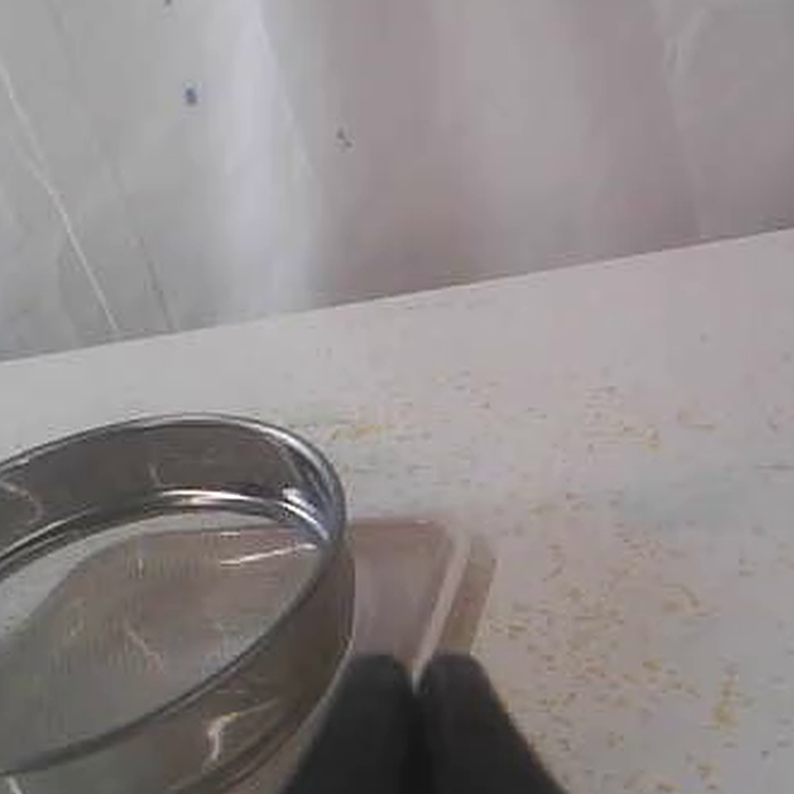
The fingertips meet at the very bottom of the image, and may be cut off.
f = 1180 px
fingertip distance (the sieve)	40.5 cm
